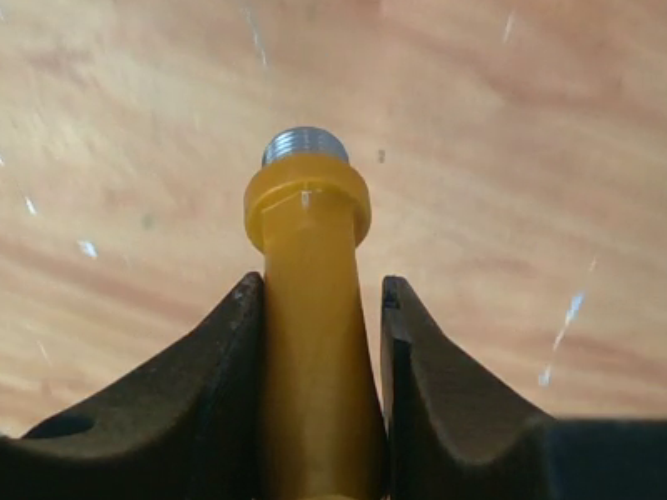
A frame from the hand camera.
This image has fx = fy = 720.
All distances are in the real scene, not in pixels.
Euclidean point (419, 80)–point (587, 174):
0.07 metres
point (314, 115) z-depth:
0.26 metres
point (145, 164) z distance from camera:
0.27 metres
